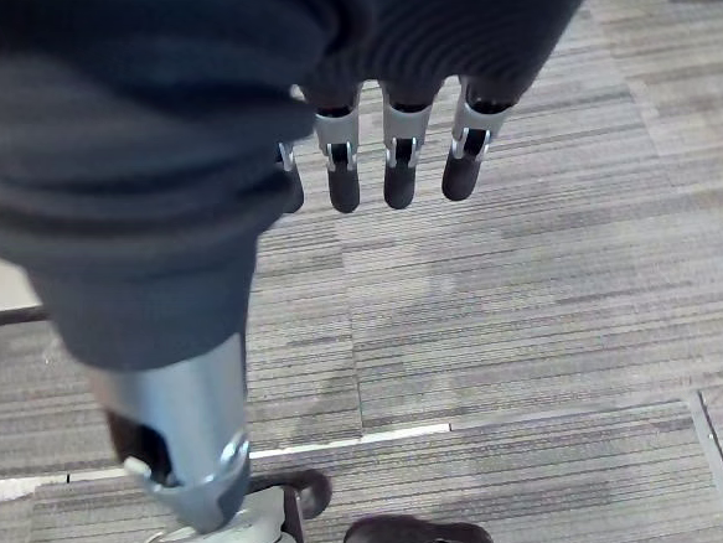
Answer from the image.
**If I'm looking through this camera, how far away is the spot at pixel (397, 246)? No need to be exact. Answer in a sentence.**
The camera is separated from the spot at pixel (397, 246) by 21 inches.

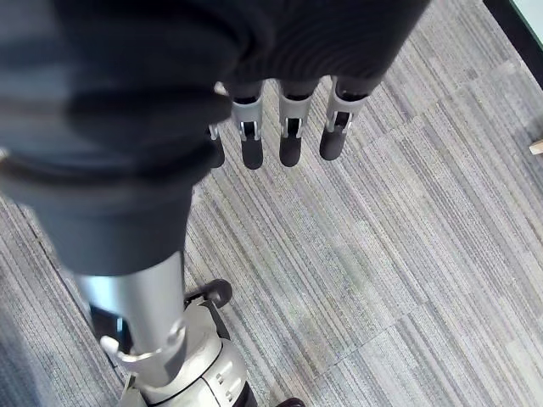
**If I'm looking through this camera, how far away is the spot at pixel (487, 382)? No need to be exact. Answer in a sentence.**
The camera is separated from the spot at pixel (487, 382) by 20 inches.

